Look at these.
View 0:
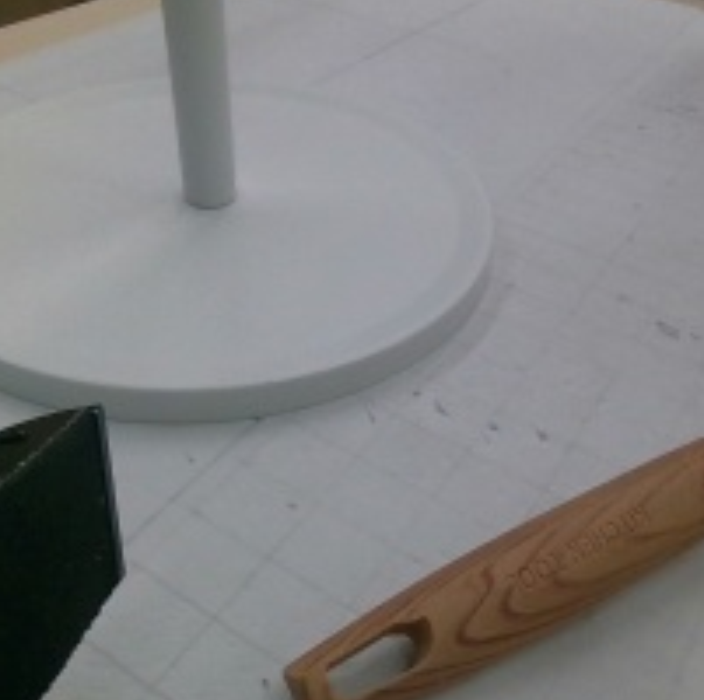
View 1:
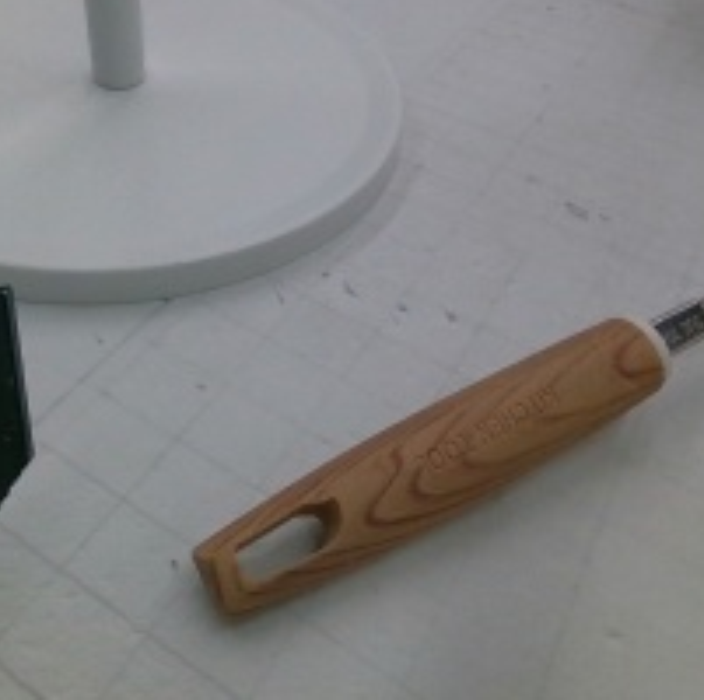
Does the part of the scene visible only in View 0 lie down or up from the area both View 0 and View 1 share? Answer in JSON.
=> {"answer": "up"}
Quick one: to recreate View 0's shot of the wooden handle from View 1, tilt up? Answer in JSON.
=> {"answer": "yes"}
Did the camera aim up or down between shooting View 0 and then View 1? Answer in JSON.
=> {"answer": "down"}
